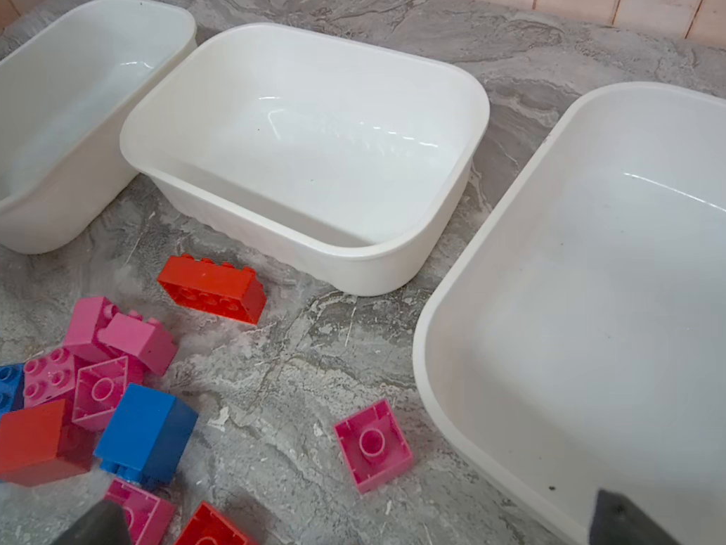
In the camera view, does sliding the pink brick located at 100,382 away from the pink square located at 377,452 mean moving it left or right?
left
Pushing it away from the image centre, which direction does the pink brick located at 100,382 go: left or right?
left
